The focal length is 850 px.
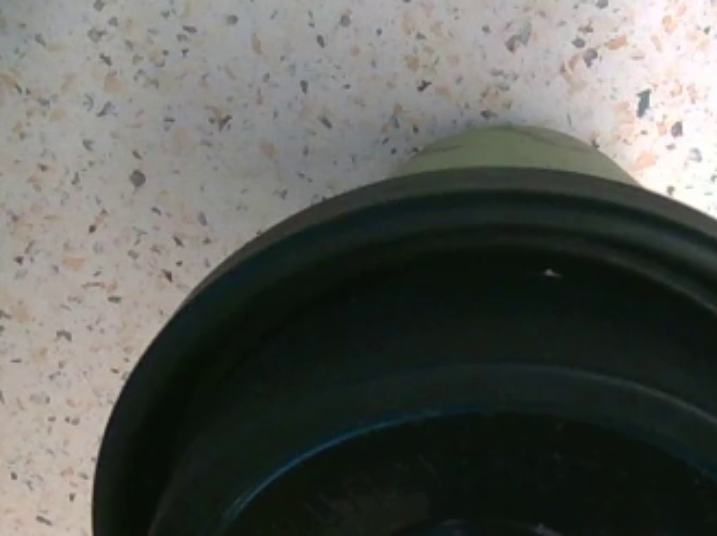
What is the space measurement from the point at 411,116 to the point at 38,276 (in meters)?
0.097

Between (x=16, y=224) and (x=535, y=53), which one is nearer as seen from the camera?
(x=535, y=53)

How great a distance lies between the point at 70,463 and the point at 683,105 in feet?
0.576

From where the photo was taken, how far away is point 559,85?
0.173 meters

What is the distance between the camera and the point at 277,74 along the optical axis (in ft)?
0.603

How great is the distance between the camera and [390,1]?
174 millimetres

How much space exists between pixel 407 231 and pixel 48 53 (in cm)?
13.7

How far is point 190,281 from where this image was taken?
0.671ft

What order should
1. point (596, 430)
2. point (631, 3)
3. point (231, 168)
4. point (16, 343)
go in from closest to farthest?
point (596, 430) → point (631, 3) → point (231, 168) → point (16, 343)

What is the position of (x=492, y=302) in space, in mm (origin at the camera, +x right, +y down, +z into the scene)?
(12, 3, 75)

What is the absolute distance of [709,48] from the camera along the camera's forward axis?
16.5 centimetres

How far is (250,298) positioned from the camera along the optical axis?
84 mm

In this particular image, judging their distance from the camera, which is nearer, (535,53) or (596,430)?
(596,430)

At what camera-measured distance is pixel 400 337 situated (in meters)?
0.074

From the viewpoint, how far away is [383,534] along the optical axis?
0.077m

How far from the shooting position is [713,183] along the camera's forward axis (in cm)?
17.3

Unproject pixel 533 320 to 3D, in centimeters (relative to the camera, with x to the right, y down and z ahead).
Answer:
(1.5, 0.5, 7.2)

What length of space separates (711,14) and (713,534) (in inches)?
4.89

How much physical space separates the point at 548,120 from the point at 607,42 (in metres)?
0.019

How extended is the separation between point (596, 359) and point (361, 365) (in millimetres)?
20

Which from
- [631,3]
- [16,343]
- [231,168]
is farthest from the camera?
[16,343]

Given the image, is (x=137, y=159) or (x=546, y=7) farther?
(x=137, y=159)

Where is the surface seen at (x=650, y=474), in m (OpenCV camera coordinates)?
(0.025, 0.018, 0.070)
